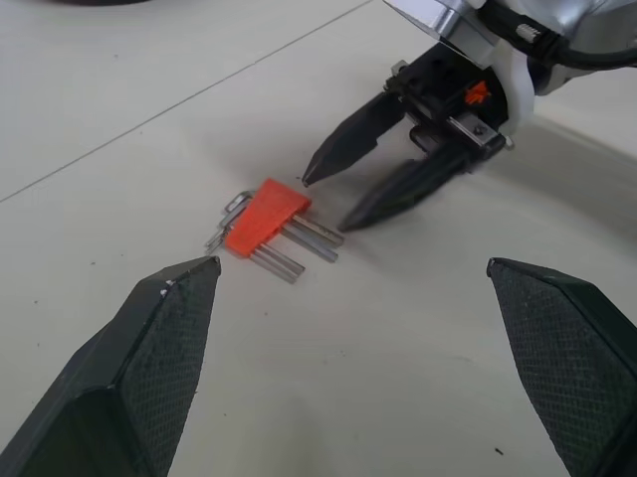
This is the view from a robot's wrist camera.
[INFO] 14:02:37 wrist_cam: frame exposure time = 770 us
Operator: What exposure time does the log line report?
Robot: The log line reports an exposure time of 770 us.
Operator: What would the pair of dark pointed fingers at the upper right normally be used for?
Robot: Gripping and picking up objects
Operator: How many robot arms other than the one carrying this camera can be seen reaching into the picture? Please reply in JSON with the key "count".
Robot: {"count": 1}
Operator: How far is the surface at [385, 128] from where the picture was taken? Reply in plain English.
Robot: 22.7 cm or so.
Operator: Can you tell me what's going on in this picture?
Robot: A robot gripper with dark pointed fingers is beside a small orange-red object with metal rods sticking out of it on a pale surface, with another gripper's dark textured fingers in the foreground.
